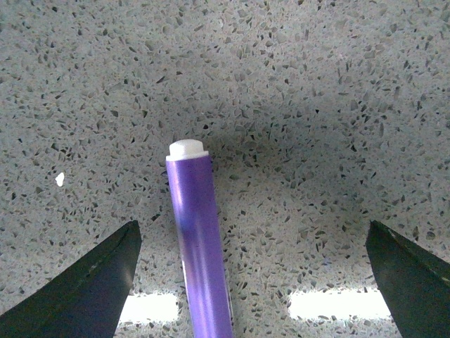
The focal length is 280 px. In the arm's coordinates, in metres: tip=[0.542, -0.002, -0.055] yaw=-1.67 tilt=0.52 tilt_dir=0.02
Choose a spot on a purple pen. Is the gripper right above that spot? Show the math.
Purple pen: pixel (188, 162)
Going straight down, the gripper lands at: (248, 228)
Error right in the picture ≈ -0.021 m
Error up in the picture ≈ 0.024 m
Picture right, in the arm's axes = (cos(yaw), sin(yaw)) = (cos(-1.67), sin(-1.67)) = (-0.099, -0.995)
Picture up, in the arm's axes = (-sin(yaw), cos(yaw)) = (0.995, -0.099)
Move = error right × picture right + error up × picture up = -0.021 × (-0.099, -0.995) + 0.024 × (0.995, -0.099) = (0.026, 0.019) m
Target = tip + move = (0.542, -0.002) + (0.026, 0.019) = (0.568, 0.017) m
Distance to move = √(0.026² + 0.019²) = 0.032 m
Lined up (within 0.02 m)? 0.032 ≥ 0.02, so no
